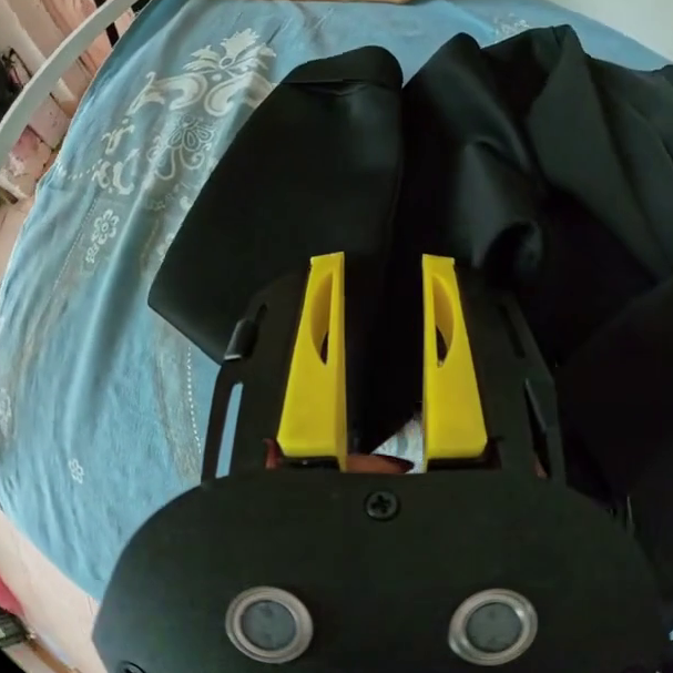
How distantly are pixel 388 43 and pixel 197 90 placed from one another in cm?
28.9

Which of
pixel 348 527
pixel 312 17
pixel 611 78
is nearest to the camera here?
pixel 348 527

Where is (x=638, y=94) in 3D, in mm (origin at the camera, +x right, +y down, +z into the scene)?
(428, -325, 207)

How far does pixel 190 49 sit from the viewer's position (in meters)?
0.345

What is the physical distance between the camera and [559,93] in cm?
20.6

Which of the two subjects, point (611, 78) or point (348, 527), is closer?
point (348, 527)

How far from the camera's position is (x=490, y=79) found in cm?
22.2

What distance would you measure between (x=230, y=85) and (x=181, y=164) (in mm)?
140

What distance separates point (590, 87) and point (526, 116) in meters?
0.094

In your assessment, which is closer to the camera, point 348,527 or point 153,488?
point 348,527

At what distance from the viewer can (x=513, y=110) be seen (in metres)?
0.233

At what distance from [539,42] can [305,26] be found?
360 millimetres

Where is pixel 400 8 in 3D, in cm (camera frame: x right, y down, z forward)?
(8.6, -53.3, 31.3)

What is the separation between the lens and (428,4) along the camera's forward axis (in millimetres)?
306

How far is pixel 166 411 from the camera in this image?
303 millimetres

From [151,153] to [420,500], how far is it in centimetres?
46.1

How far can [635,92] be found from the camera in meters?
0.208

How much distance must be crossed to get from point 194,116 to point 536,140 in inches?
16.72

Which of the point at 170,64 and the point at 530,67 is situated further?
the point at 170,64

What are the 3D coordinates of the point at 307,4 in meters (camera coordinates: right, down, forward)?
(-0.078, -0.554, 0.333)

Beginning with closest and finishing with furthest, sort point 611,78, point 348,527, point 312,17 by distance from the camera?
point 348,527, point 611,78, point 312,17

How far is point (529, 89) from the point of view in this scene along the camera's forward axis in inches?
9.37

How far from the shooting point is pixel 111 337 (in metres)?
0.311
